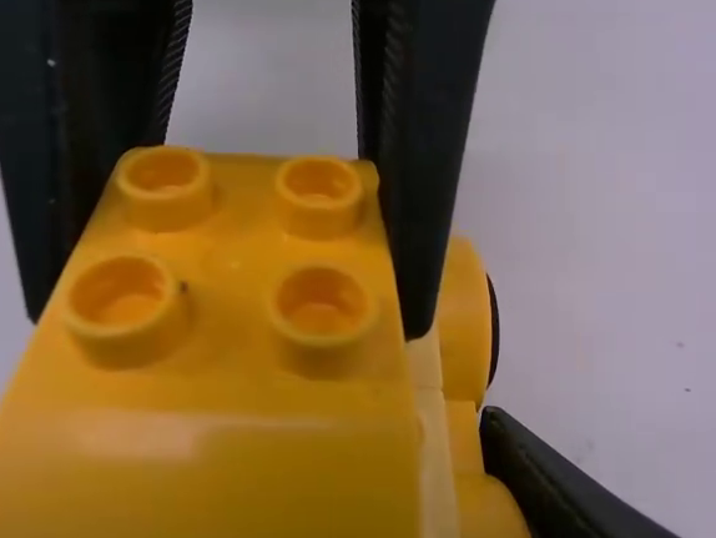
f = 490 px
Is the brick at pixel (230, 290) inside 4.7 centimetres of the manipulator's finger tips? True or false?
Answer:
false
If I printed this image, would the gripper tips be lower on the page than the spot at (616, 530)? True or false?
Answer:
false
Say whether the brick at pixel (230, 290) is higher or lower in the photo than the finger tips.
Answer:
higher
